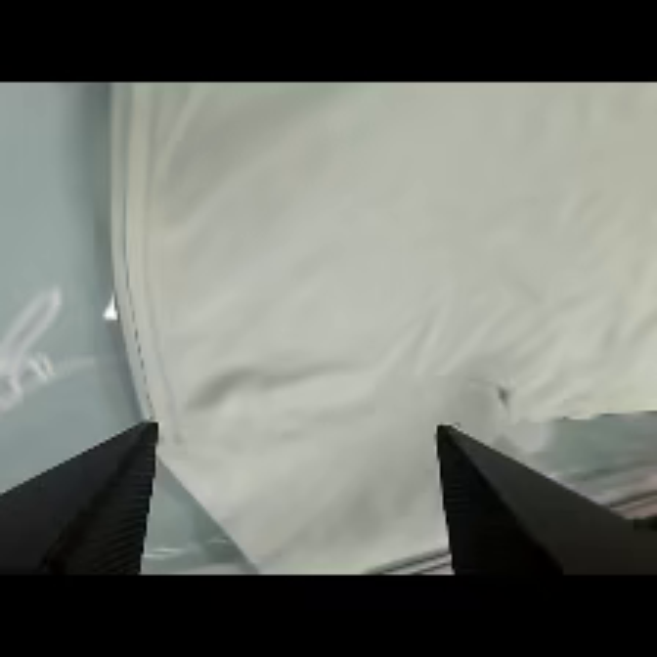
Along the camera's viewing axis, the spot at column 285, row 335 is 26.6 cm out.
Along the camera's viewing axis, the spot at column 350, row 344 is 29.0 cm out.
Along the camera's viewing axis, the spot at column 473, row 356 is 34.7 cm out.
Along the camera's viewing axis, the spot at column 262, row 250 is 23.3 cm out.
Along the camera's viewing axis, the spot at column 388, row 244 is 26.2 cm out.
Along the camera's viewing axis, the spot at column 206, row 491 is 30.8 cm out.
